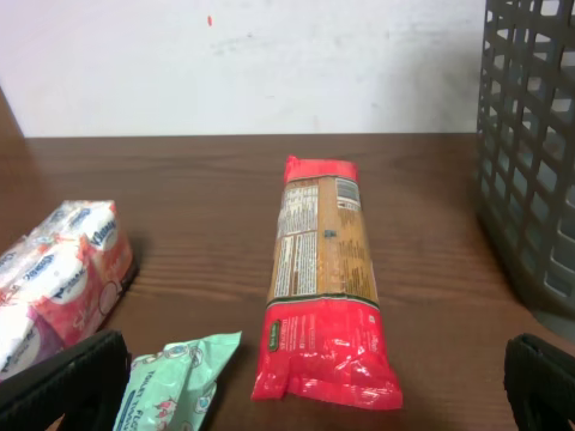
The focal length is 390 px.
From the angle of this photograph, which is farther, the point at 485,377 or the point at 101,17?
the point at 101,17

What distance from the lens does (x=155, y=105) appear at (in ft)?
2.051

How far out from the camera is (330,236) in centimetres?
34.4

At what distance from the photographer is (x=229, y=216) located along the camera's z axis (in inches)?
17.32

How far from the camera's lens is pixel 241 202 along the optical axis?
0.463 m

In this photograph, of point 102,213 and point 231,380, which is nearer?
point 231,380

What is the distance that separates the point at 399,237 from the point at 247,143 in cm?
31.2

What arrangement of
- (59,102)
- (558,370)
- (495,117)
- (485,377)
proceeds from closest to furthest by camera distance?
(558,370)
(485,377)
(495,117)
(59,102)

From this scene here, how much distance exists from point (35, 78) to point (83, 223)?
1.441 feet

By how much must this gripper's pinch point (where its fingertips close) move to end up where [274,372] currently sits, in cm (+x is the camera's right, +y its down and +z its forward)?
(-1.4, 6.6, 15.1)

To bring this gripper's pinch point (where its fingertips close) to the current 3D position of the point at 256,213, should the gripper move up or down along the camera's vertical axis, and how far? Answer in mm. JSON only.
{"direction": "up", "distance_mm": 36}

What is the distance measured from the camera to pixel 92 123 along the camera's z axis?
0.657 metres

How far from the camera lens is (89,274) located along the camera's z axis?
0.977 ft

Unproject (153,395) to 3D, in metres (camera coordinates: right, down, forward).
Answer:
(-0.071, 0.096, 0.211)

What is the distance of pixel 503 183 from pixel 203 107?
45.8 cm

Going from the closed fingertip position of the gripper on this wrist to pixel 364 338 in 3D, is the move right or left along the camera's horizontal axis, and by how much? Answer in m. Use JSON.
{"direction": "right", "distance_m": 0.045}

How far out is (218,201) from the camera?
469mm

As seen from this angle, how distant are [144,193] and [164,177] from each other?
0.041 m

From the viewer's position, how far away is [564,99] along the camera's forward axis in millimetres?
215

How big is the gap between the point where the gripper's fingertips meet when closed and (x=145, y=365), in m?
0.174

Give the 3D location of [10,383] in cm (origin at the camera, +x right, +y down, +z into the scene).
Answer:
(-4.8, 2.9, 7.1)

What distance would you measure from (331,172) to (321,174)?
0.036 ft

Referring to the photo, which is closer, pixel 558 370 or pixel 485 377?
pixel 558 370

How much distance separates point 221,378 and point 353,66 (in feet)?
1.485

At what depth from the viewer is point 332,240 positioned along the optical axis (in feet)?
1.111

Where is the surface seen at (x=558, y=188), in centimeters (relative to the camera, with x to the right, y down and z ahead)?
(16.2, -1.6, 21.9)

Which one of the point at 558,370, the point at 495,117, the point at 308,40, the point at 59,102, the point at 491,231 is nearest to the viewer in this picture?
the point at 558,370
